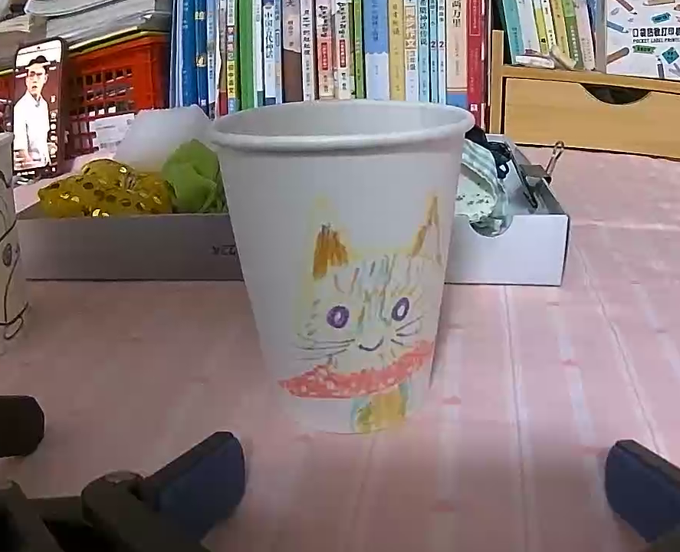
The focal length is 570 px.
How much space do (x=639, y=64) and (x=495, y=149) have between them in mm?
328

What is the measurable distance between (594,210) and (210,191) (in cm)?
25.1

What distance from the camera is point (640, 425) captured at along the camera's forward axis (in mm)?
158

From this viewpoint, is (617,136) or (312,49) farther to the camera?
(312,49)

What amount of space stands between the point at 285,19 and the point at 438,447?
565 millimetres

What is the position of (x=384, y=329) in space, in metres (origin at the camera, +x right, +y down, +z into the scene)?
(0.012, 0.014, 0.155)

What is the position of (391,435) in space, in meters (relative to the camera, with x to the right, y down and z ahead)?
(0.015, 0.048, 0.167)

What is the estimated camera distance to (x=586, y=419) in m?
0.17

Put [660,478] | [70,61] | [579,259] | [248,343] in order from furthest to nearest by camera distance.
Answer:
[70,61], [579,259], [248,343], [660,478]

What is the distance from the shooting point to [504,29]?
1.875ft

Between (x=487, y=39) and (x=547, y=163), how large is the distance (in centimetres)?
15.9

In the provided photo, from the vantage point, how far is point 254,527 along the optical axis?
136mm

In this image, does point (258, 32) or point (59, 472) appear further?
point (258, 32)

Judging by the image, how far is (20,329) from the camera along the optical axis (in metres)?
0.24

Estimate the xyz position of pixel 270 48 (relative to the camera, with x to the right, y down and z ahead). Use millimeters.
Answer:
(-86, -258, 616)

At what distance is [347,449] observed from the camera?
16.3 cm

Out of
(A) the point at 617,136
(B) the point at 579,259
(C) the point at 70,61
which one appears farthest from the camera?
(C) the point at 70,61

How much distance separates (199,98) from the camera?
63.1 cm

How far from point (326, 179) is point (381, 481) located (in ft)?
0.27

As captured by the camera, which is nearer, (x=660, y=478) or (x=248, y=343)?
(x=660, y=478)

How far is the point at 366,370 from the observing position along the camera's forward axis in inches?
6.30

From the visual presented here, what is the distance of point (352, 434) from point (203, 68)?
55.6 centimetres

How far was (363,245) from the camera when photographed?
5.54 inches
